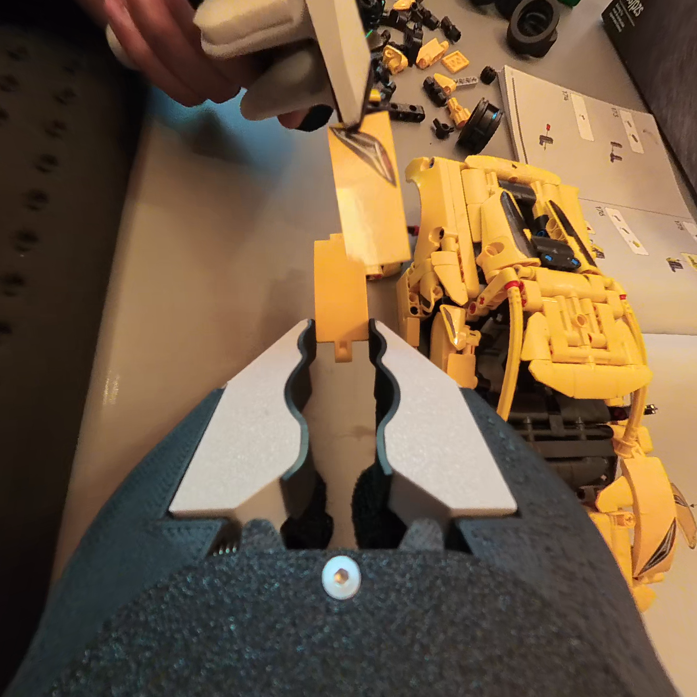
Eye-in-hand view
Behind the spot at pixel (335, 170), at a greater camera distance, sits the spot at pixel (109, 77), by 7cm.
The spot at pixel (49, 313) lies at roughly 14cm from the camera.
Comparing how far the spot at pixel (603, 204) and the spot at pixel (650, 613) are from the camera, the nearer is the spot at pixel (650, 613).
